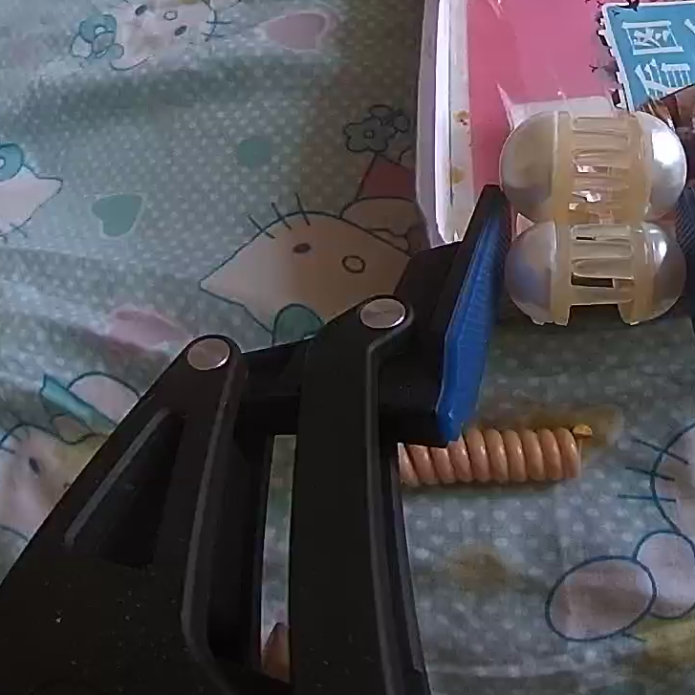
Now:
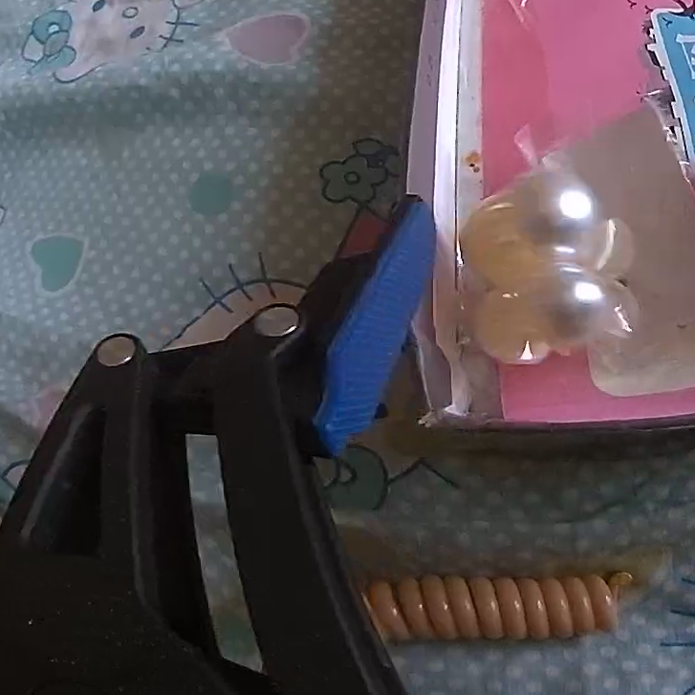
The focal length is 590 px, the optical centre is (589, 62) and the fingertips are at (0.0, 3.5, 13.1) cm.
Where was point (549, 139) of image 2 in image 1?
[521, 100]
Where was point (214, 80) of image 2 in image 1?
[254, 64]
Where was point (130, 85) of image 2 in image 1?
[182, 70]
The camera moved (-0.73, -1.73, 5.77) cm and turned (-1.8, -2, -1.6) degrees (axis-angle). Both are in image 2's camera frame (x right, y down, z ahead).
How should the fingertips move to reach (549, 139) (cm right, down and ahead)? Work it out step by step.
Match in image 1: (521, 100)
Lens distortion: small
With the camera's turn undone = (521, 100) rotated by (1.8, 2, 1.6) degrees = (541, 80)
Parallax in y = 80 − 139 = -59 px
Pixels from centre = 80 − 62 = 18 px
Depth = (focal length × move down − pixels from centre × move ahead) / parallax = (590 × (-1.73) − 18 × 5.77) / (-59) = (-1020.7 − 103.86) / (-59) = -1124.56 / (-59) = 19.1 cm
Right of the camera = (x − centre x) × depth / focal length = (549 − 589) × 19.1 / 590 = -1.3 cm
Down from the camera = (y − centre y) × depth / focal length = (139 − 62) × 19.1 / 590 = 2.5 cm
From the fingertips = (right, down, depth) − fingertips = (-1.3, 2.5, 19.1) − (0.0, 3.5, 13.1) = (-1.3, -1.0, 6.0) cm
Between the fingers? no
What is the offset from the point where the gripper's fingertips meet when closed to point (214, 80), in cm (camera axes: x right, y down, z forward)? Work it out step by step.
Match in image 1: (254, 64)
Lens distortion: too large to triangulate
Depth by eye ≈ 18.1 cm
Right of the camera ≈ -13.5 cm
Down from the camera ≈ 0.7 cm
From the fingertips = (right, down, depth) − fingertips = (-13.5, 0.7, 18.1) − (0.0, 3.5, 13.1) = (-13.5, -2.8, 5.0) cm
Between the fingers? no
